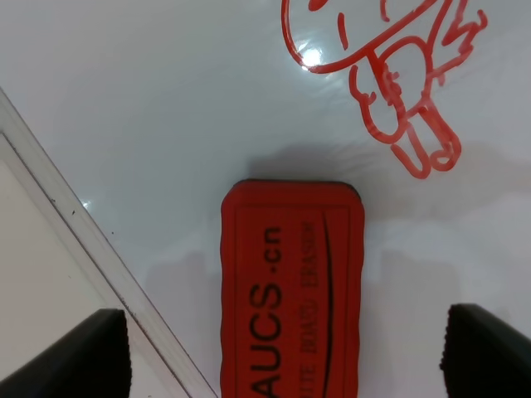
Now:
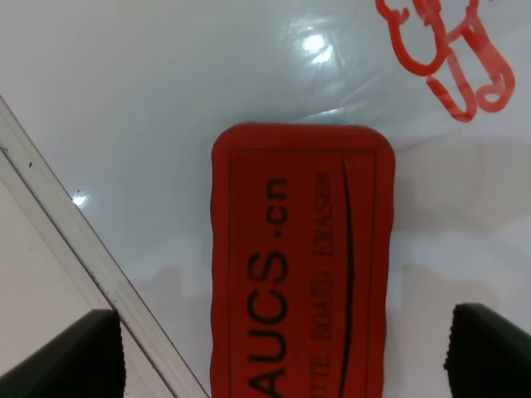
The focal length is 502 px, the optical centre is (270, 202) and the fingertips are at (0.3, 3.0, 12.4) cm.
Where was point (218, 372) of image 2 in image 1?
[226, 379]
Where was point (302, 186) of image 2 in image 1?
[292, 233]
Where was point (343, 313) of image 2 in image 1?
[326, 332]
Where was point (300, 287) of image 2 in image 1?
[291, 311]
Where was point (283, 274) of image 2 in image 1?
[277, 301]
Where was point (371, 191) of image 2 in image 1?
[346, 238]
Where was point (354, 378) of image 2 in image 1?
[335, 382]
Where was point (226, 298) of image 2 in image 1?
[232, 321]
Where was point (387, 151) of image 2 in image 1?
[358, 206]
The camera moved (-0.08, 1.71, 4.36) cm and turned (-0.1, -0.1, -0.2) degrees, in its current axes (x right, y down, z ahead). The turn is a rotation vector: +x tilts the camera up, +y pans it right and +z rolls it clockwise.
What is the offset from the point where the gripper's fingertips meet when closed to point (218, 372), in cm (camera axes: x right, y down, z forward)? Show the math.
Same point in image 1: (226, 379)
Lens distortion: small
With the camera's turn undone = (226, 379) rotated by (0.1, 0.1, 0.2) degrees = (226, 378)
Parallax in x = 226 - 218 = 8 px, too small to triangulate
Depth ~ 16.8 cm
Right of the camera = (x - centre x) * depth / focal length = (218 - 270) * 16.8 / 502 = -1.7 cm
Down from the camera = (y - centre y) * depth / focal length = (372 - 202) * 16.8 / 502 = 5.7 cm
Offset = (right, down, depth) - fingertips = (-1.7, 5.7, 16.8) - (0.3, 3.0, 12.4) = (-2.0, 2.7, 4.4) cm
Would the fingertips close on that exact spot? no
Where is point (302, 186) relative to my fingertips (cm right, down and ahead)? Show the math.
Same point in image 1: (292, 233)
Lens distortion: small
With the camera's turn undone = (292, 233) rotated by (0.1, 0.1, 0.2) degrees = (293, 232)
Parallax in y = 232 - 186 = 46 px
Pixels from centre = 232 - 202 = 30 px
Depth = (focal length * move down - pixels from centre * move ahead) / parallax = (502 * 1.71 - 30 * 4.36) / 46 = (858.42 - 130.8) / 46 = 727.62 / 46 = 15.8 cm
Right of the camera = (x - centre x) * depth / focal length = (302 - 270) * 15.8 / 502 = 1.0 cm
Down from the camera = (y - centre y) * depth / focal length = (186 - 202) * 15.8 / 502 = -0.5 cm
Offset = (right, down, depth) - fingertips = (1.0, -0.5, 15.8) - (0.3, 3.0, 12.4) = (0.7, -3.5, 3.4) cm
Would the fingertips close on that exact spot? no
